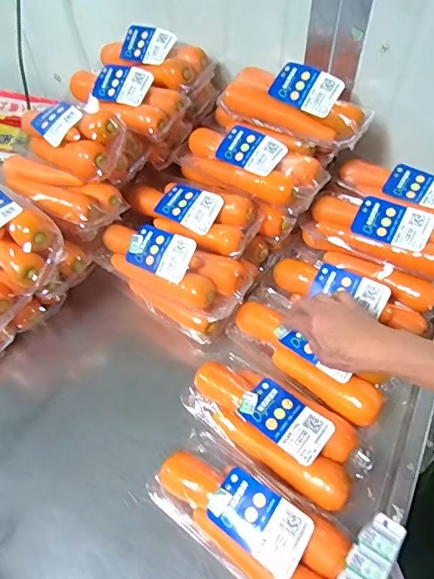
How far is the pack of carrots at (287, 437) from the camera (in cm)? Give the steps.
Endpoints: (203, 365), (361, 477)
Physical size ≈ 22.9 cm
Size in the image = √((361 − 203)² + (477 − 365)²) = 194 px
Focal length ≈ 450 px
Depth = focal length × physical size / size in the image = 450 × 22.9 / 194 = 53.1 cm
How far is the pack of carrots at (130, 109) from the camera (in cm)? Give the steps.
Endpoints: (79, 70), (188, 129)
Physical size ≈ 19.6 cm
Size in the image = √((188 − 79)² + (129 − 70)²) = 124 px
Depth = focal length × physical size / size in the image = 450 × 19.6 / 124 = 71.1 cm
